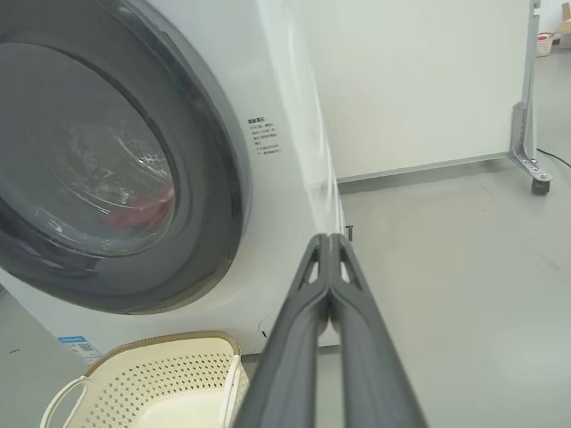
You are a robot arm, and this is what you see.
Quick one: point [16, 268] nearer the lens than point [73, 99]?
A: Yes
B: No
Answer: B
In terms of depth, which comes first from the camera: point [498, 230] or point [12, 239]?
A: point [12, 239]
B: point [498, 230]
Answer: A
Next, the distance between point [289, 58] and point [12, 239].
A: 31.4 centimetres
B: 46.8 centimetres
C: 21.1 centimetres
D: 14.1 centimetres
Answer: B
